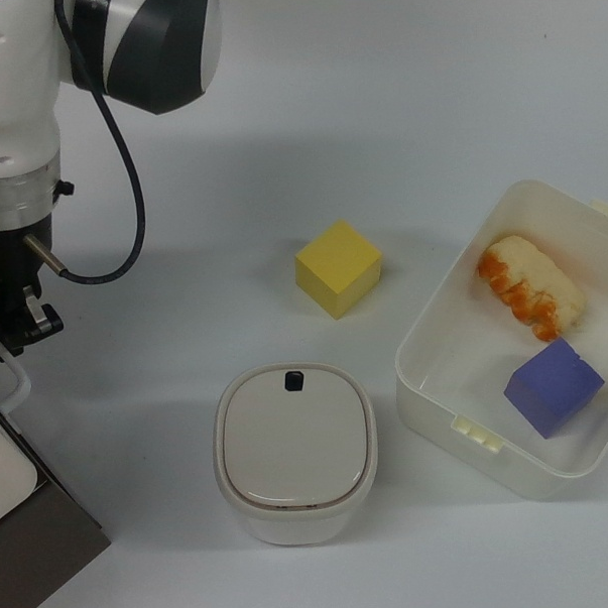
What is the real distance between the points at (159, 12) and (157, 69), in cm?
3.5
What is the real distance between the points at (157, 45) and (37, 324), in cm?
23.1
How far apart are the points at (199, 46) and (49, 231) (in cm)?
17.8
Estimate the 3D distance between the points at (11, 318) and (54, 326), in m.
0.055
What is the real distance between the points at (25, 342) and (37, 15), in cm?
26.7
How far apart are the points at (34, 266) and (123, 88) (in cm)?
14.9
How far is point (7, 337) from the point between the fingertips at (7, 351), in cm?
5.9
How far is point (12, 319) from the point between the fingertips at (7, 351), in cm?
6.3
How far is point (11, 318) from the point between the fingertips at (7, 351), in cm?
6.3
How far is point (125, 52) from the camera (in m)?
0.582
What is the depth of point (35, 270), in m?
0.660
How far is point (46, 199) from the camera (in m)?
0.610
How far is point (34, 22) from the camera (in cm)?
51.0
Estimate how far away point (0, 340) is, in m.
0.734
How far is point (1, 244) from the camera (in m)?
0.620
